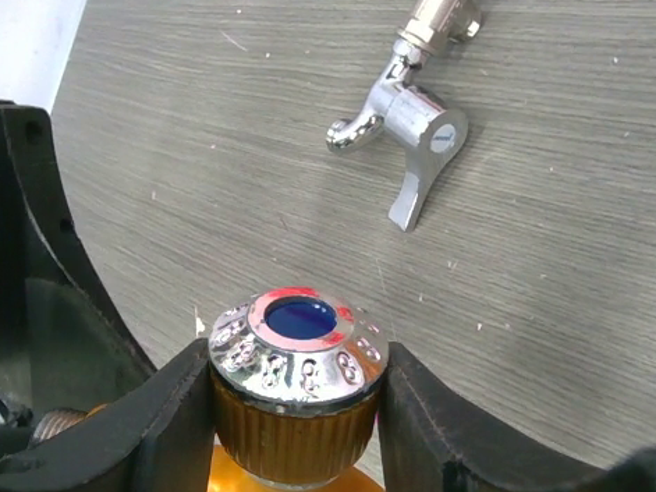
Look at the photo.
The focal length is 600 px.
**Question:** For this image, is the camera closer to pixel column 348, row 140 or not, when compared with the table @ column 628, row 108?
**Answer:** no

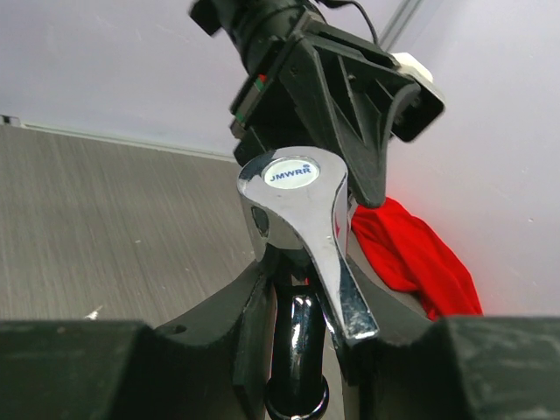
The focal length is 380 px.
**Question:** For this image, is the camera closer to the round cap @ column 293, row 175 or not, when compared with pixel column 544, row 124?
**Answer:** yes

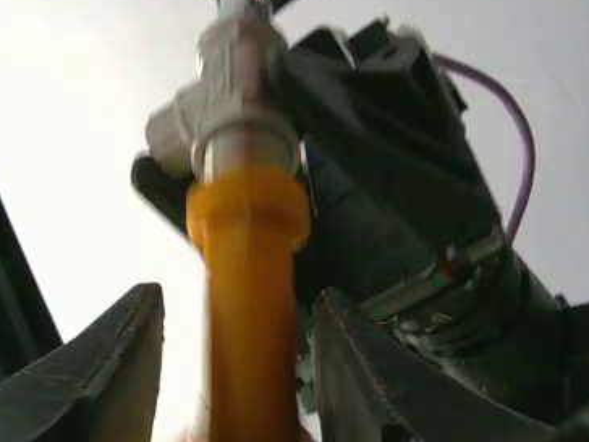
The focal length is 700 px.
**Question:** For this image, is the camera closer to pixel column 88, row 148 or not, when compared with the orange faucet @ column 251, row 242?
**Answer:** no

